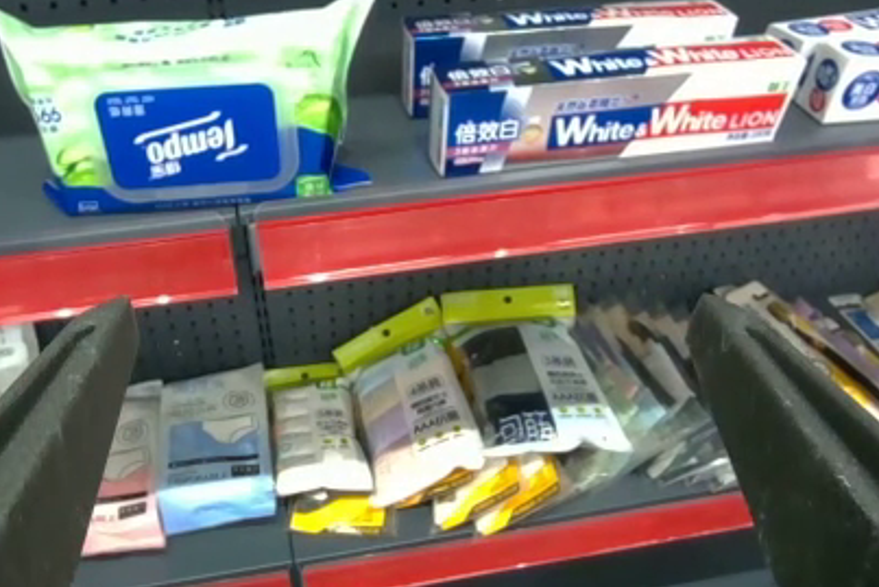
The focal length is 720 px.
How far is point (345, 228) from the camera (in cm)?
43.2
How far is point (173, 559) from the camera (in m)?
0.734
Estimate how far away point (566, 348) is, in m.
0.785
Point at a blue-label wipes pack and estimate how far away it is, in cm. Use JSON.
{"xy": [217, 457], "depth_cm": 76.6}
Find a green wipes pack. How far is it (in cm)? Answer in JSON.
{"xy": [188, 110], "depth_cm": 39.2}
